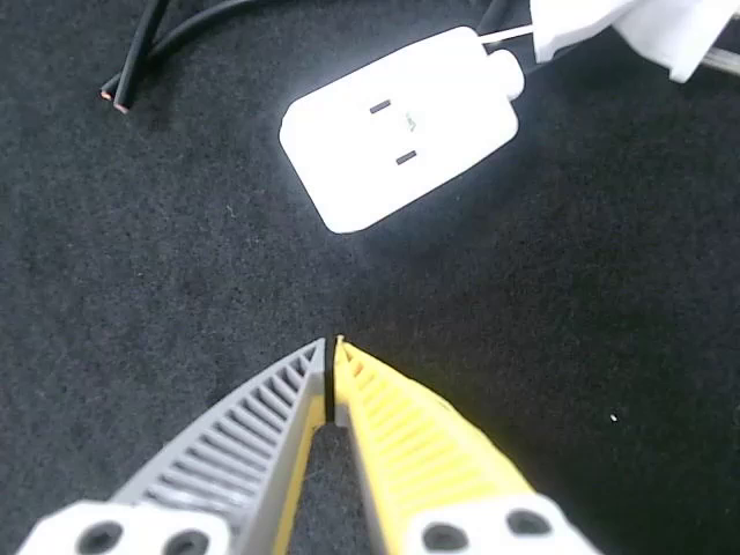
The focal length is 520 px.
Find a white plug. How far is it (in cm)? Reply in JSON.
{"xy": [378, 138], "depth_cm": 11.4}
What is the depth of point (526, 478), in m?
0.129
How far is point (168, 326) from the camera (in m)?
0.140
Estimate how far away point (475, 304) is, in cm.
13.3
